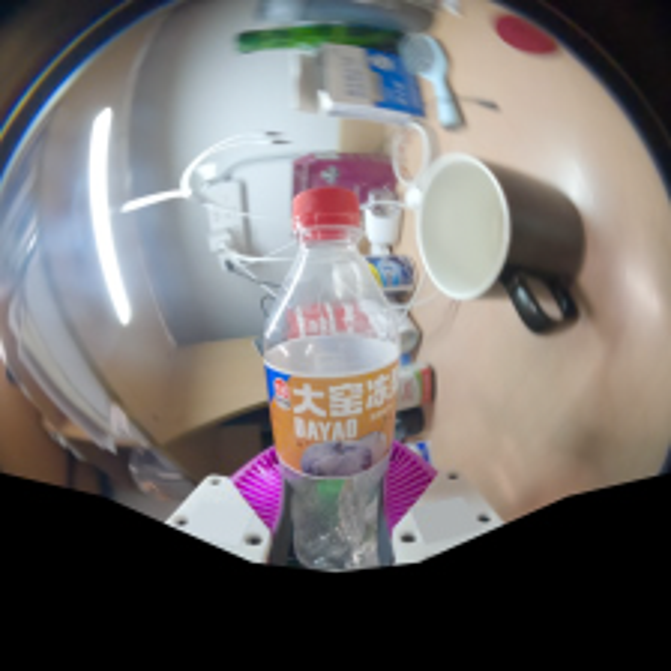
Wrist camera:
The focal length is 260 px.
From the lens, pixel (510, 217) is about 9.2 cm away.
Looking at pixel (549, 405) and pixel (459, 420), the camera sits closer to pixel (549, 405).
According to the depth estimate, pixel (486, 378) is 24.0 cm from the camera.
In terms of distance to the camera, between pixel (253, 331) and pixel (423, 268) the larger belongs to pixel (253, 331).
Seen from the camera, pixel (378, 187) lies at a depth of 35.8 cm.
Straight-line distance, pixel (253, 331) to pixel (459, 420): 57.7 cm.
